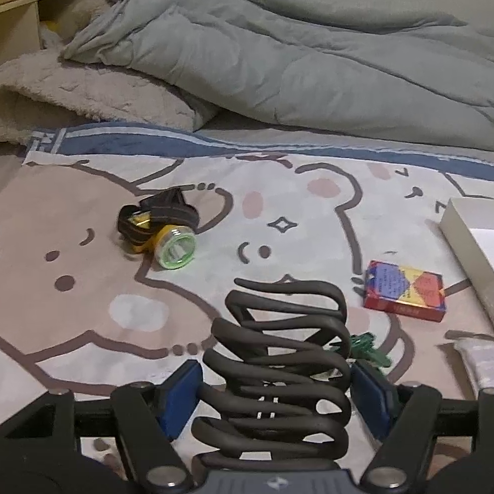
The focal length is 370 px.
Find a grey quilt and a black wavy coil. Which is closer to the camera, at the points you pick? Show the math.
Grey quilt: at (256, 49), depth ≈ 63.2 cm
Black wavy coil: at (267, 402), depth ≈ 12.8 cm
Comparison: 12.8 < 63.2
Answer: black wavy coil
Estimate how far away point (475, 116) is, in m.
0.71
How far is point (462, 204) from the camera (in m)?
0.48
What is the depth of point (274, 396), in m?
0.13
